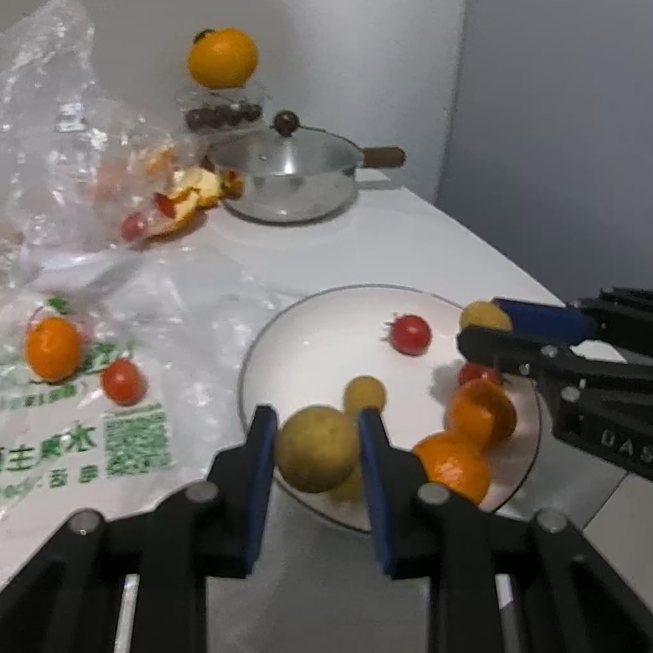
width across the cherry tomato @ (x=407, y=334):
3 cm.
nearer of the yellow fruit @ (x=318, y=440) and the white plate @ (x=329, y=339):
The yellow fruit.
